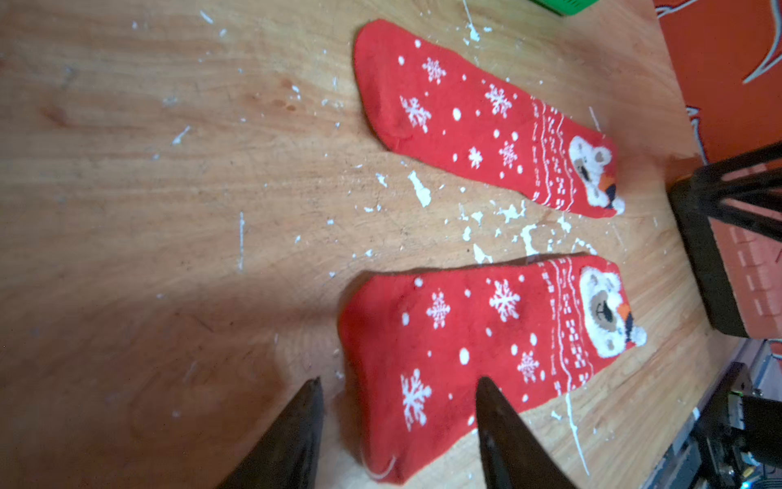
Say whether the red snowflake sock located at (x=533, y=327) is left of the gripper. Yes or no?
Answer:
no
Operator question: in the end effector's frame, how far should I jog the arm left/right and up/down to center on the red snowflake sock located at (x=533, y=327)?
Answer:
right: 8.6 centimetres / down: 3.6 centimetres
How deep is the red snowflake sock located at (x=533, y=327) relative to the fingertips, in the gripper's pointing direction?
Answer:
approximately 6.6 centimetres
